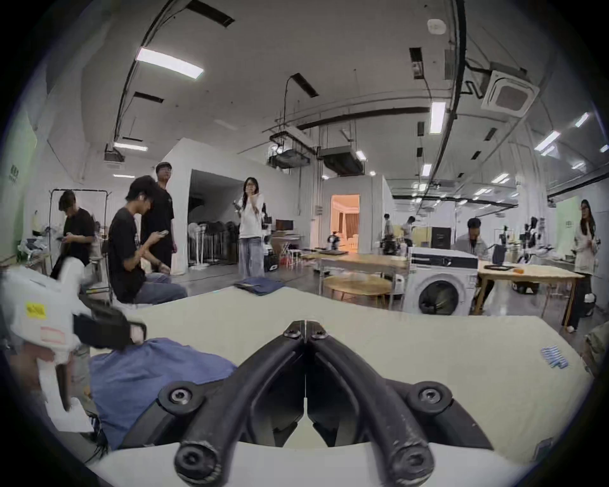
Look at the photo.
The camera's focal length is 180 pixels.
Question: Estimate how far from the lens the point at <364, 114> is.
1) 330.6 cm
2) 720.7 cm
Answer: 1

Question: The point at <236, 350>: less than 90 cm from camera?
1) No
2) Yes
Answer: 2

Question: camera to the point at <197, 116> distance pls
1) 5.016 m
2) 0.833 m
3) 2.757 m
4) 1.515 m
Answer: 1

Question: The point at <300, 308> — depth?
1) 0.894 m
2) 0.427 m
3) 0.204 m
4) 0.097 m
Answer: 1

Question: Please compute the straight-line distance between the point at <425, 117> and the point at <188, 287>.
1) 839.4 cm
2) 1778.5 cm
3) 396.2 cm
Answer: 1

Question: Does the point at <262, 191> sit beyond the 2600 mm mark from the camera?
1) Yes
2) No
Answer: 1

